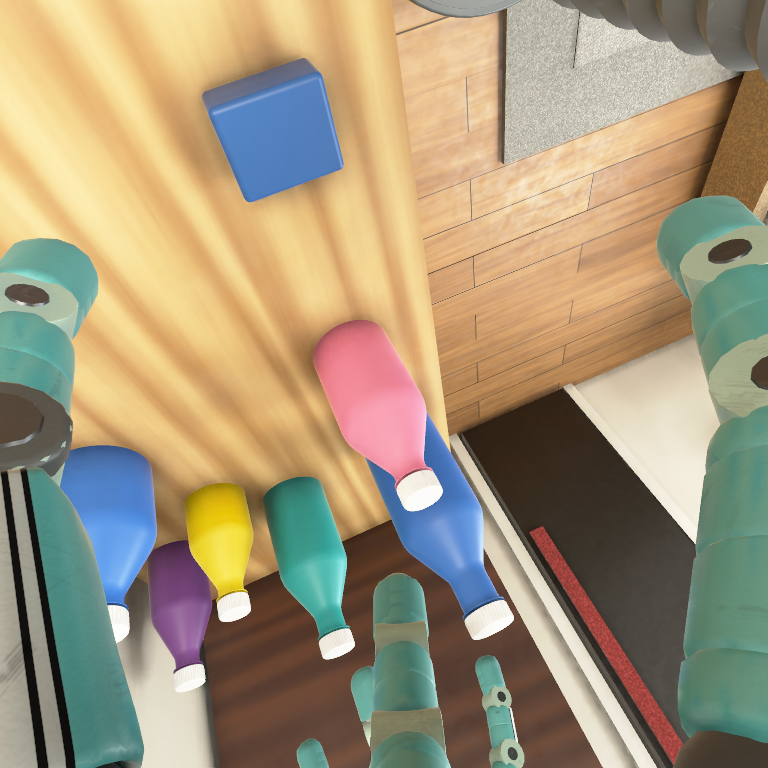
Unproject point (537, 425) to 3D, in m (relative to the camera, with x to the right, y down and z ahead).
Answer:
(0.740, 0.200, 2.403)

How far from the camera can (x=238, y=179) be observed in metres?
0.311

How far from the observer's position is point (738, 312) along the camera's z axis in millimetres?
78

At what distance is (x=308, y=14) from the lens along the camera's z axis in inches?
11.62

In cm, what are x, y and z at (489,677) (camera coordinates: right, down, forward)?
(7.8, 21.6, 36.7)

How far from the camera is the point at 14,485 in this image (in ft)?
0.198

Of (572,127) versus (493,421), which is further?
(493,421)

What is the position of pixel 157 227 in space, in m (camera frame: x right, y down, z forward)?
(-0.159, -0.110, 0.350)

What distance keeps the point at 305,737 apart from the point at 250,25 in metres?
0.759

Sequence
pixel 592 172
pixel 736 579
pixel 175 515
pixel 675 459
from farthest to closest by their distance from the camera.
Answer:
1. pixel 675 459
2. pixel 592 172
3. pixel 175 515
4. pixel 736 579

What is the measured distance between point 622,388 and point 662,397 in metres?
0.183

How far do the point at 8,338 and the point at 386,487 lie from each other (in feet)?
1.511

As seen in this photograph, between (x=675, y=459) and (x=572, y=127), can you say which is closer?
(x=572, y=127)

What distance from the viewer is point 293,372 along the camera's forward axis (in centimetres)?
49.8

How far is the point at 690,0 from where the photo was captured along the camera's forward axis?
0.400 m

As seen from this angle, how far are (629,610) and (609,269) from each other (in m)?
1.316

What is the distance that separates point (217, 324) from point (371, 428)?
0.159 meters

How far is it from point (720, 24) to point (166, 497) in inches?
26.39

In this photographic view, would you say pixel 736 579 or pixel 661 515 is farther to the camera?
pixel 661 515

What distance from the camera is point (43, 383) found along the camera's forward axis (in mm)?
77

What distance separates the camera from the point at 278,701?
0.679 m

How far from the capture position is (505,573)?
206.8cm

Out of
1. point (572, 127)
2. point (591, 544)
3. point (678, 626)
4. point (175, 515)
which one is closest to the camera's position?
point (175, 515)
